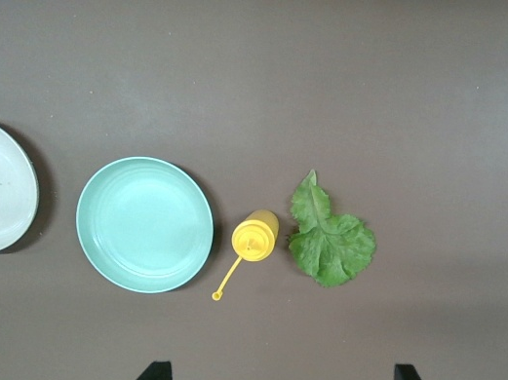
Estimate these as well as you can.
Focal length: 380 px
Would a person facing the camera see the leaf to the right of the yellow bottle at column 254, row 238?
no
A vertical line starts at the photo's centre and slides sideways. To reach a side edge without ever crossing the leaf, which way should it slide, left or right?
left
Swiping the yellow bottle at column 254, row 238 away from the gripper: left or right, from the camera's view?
left
